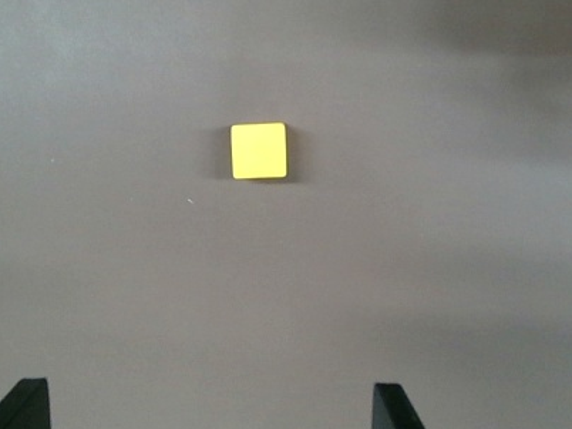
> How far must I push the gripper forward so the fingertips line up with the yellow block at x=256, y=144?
35.2cm
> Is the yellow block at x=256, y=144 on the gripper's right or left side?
right
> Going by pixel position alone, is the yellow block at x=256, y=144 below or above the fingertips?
above
